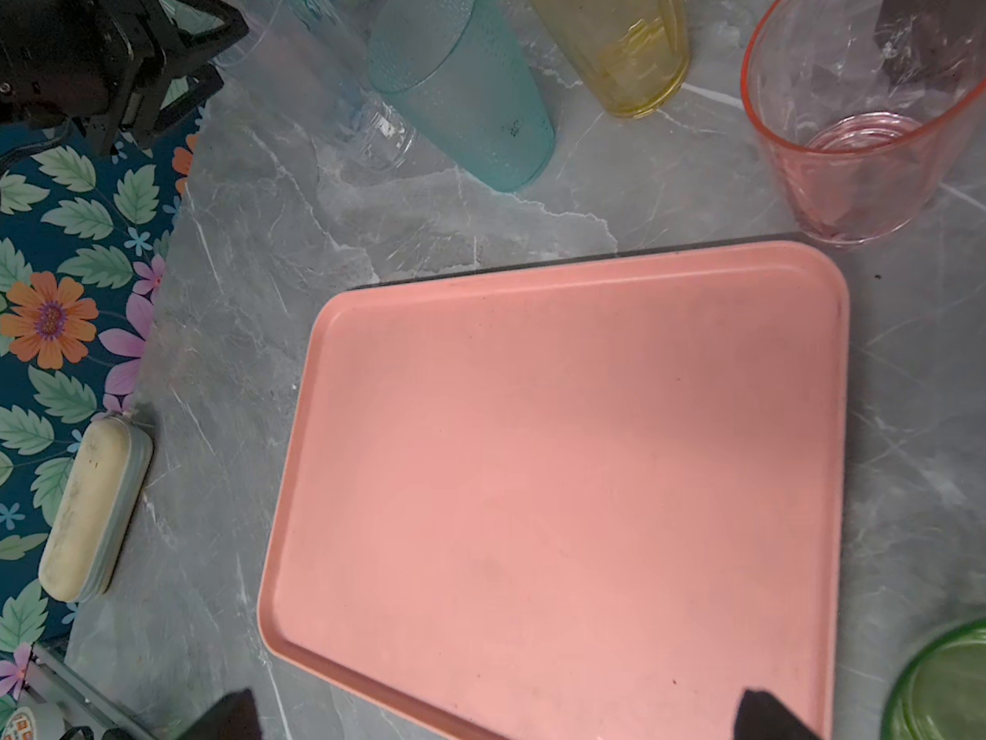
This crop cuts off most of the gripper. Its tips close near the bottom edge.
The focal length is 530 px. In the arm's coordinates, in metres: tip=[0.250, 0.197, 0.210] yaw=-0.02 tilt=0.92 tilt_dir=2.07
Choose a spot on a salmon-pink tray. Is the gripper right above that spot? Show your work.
Salmon-pink tray: at (561, 492)
Where the gripper would land: (710, 643)
Gap right in the image ≈ -0.073 m
Gap up in the image ≈ 0.075 m
Image right, in the arm's axes = (cos(yaw), sin(yaw)) = (cos(-0.02), sin(-0.02)) = (1.000, -0.020)
Image up, in the arm's axes = (-sin(yaw), cos(yaw)) = (0.020, 1.000)
Move = gap right · image right + gap up · image up = -0.073 · (1.000, -0.020) + 0.075 · (0.020, 1.000) = (-0.071, 0.076) m
Goal = tip + move = (0.250, 0.197) + (-0.071, 0.076) = (0.179, 0.273) m
Length of the move = √((-0.071)² + 0.076²) = 0.104 m
Lined up (within 0.02 m)? 0.104 ≥ 0.02, so no
